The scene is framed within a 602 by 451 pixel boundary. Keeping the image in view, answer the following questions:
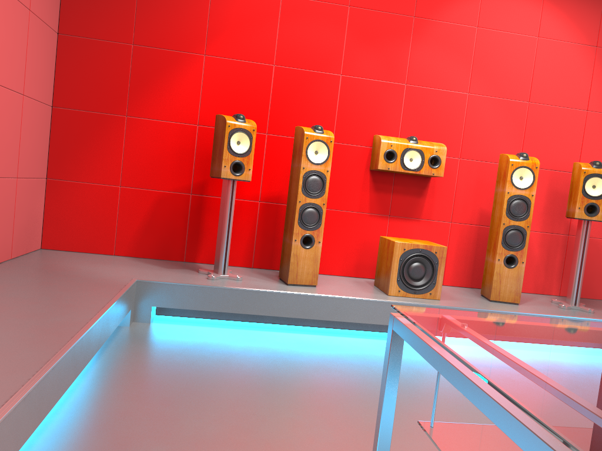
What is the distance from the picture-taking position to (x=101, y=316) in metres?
2.21

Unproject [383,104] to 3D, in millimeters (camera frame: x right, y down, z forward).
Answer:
(616, -912, 3918)

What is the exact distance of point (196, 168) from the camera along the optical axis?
3.78 meters

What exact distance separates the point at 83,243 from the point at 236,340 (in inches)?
60.5

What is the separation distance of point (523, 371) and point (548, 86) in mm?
4023

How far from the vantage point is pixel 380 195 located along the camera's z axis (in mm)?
3975

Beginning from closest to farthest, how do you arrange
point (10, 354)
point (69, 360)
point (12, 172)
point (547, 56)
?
point (10, 354), point (69, 360), point (12, 172), point (547, 56)

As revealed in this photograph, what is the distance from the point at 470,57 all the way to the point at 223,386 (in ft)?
10.1

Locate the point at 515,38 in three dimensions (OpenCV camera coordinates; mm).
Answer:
(1647, -1439, 4008)

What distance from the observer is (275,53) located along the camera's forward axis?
379 centimetres

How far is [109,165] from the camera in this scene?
12.1 ft

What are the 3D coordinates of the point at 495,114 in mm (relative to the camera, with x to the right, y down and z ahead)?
(1509, -858, 4038)

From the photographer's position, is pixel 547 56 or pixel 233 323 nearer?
pixel 233 323

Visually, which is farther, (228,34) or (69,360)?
(228,34)

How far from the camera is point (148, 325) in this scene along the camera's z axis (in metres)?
3.01

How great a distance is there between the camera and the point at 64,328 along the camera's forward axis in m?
1.99

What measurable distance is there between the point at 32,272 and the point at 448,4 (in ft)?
11.1

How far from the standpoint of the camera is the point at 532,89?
406cm

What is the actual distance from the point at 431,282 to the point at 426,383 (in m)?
0.98

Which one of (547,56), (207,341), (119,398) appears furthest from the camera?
(547,56)

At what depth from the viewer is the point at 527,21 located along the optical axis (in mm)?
4009

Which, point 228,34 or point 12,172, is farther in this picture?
point 228,34

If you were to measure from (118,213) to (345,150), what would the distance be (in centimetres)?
172
